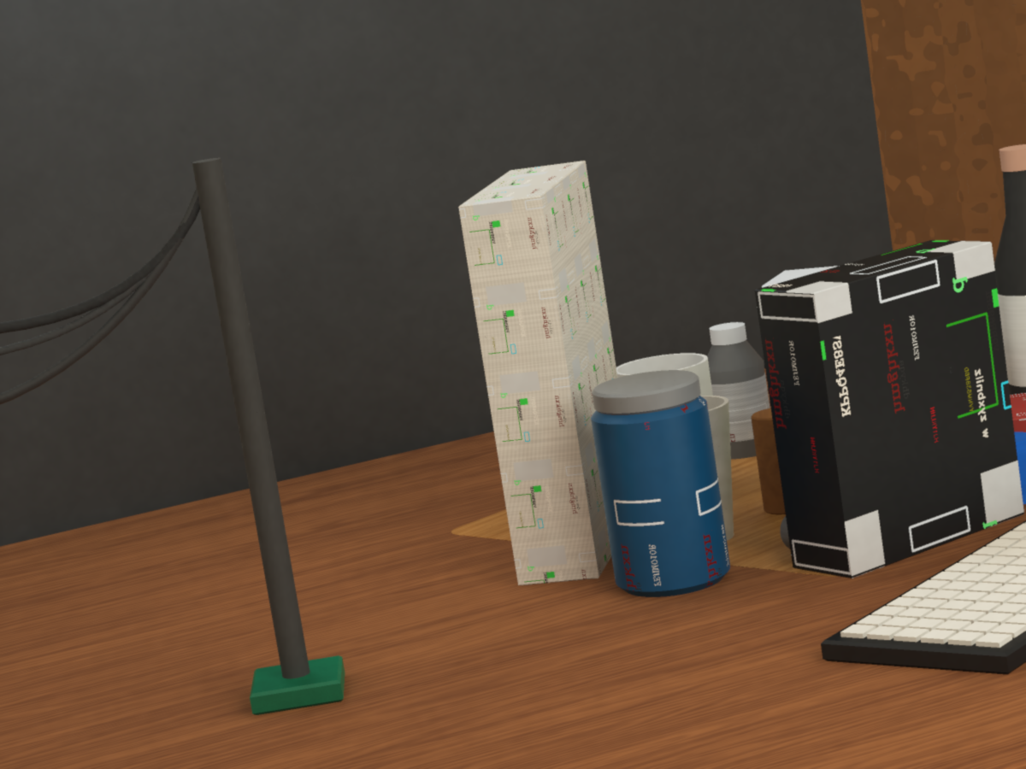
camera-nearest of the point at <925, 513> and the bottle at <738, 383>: point at <925, 513>
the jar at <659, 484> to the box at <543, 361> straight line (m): 0.14
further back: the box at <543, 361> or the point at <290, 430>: point at <290, 430>
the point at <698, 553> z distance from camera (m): 1.87
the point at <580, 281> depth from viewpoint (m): 2.01
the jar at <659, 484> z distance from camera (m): 1.86
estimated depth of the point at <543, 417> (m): 1.94
